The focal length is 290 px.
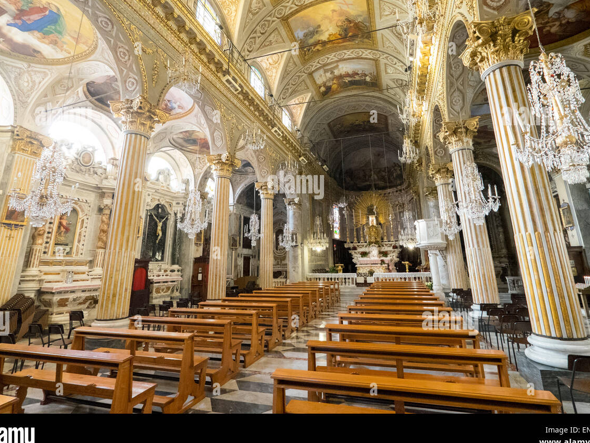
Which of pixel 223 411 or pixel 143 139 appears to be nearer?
pixel 223 411

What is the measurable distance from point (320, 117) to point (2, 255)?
15961 millimetres

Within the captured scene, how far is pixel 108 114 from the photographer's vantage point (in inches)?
441

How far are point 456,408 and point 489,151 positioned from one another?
57.4ft

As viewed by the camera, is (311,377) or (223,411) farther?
(223,411)

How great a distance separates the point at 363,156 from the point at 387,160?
6.80 feet

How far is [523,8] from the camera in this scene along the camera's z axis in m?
5.39

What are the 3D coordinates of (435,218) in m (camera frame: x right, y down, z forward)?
(5.24, -0.14, 10.58)

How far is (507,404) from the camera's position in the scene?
159cm

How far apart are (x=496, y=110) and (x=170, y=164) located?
14.5m

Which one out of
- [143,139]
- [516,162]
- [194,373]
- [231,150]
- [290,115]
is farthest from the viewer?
[290,115]

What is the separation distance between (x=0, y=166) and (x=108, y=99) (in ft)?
13.1

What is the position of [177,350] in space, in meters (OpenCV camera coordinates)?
(-1.75, 1.91, 4.33)

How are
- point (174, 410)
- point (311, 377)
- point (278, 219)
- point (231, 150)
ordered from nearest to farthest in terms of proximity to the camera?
1. point (311, 377)
2. point (174, 410)
3. point (231, 150)
4. point (278, 219)

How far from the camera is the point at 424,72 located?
960 cm

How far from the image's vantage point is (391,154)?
24.2 meters

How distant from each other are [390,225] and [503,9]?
19.0m

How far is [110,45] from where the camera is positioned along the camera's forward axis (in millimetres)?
6153

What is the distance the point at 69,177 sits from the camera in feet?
34.7

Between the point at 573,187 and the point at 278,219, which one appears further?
the point at 278,219

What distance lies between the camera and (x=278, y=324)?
18.0 feet

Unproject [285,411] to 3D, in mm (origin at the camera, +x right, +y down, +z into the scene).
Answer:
(-66, 1258, 1957)

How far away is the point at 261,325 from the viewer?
5.61 meters
